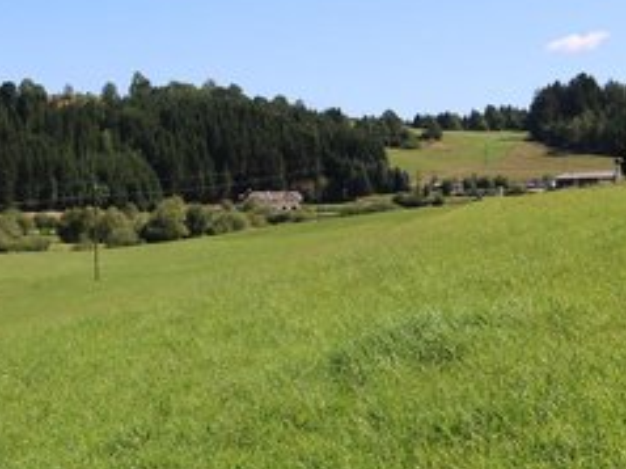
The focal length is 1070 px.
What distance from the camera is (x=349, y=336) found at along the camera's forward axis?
14524 mm

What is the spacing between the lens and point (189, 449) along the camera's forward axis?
1031cm

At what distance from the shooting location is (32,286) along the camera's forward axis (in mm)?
74911

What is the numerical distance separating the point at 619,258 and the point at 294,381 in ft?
27.2

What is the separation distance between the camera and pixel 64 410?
13.6 metres

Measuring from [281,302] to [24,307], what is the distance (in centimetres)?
3472

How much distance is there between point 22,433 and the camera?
1259 centimetres

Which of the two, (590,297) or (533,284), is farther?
(533,284)

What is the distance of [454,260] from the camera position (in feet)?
79.5

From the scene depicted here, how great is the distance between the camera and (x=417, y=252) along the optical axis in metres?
28.5

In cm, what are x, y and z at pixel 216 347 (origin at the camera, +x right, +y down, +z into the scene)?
(-151, 172, 1650)

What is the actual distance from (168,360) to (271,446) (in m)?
6.53

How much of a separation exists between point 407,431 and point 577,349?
2473 millimetres

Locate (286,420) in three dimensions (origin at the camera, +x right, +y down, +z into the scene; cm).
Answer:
(-30, 179, 1069)

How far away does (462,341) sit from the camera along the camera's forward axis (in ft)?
40.7

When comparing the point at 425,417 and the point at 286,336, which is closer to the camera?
the point at 425,417

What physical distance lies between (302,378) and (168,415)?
1.56 m

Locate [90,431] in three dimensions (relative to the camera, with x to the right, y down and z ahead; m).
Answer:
(-2.51, 2.22, 11.99)

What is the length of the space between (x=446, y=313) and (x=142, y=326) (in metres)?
9.23

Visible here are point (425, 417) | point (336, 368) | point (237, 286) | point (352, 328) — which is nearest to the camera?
point (425, 417)

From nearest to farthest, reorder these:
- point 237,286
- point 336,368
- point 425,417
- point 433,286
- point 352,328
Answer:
1. point 425,417
2. point 336,368
3. point 352,328
4. point 433,286
5. point 237,286

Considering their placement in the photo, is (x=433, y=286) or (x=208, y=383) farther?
(x=433, y=286)

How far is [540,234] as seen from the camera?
27433 millimetres
